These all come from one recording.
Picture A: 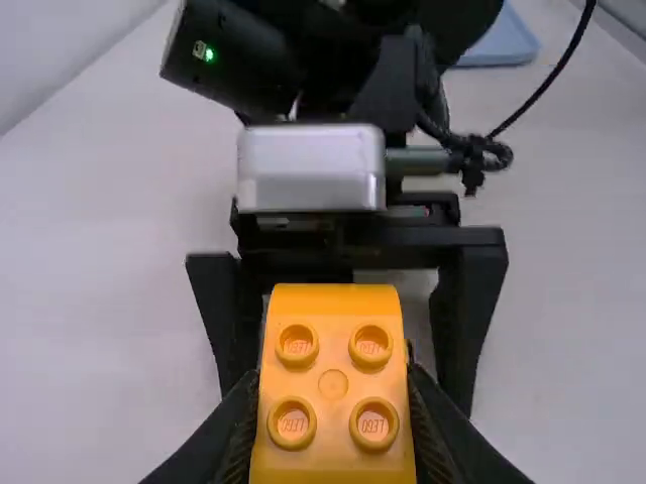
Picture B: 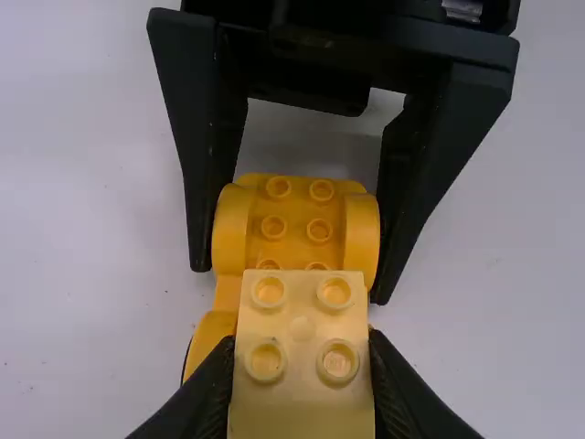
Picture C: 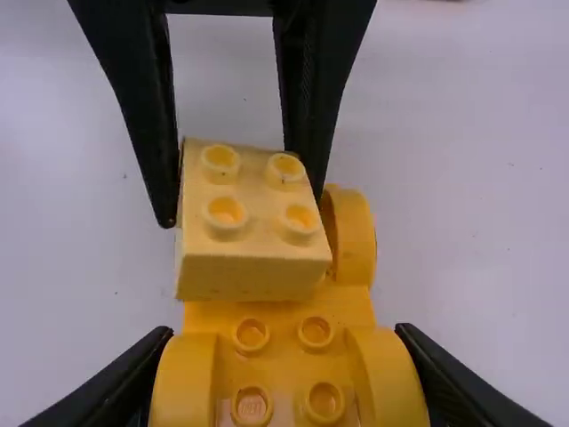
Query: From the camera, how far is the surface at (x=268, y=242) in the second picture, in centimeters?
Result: around 12.4 cm
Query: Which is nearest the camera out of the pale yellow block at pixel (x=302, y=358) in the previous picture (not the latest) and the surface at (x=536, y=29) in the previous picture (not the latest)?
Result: the pale yellow block at pixel (x=302, y=358) in the previous picture (not the latest)
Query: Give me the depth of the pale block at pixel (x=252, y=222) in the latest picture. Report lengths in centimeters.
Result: around 7.7 cm
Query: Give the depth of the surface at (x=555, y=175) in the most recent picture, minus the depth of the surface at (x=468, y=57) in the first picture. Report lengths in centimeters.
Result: -26.0 cm
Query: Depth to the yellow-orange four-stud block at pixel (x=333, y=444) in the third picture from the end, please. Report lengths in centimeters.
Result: around 7.7 cm
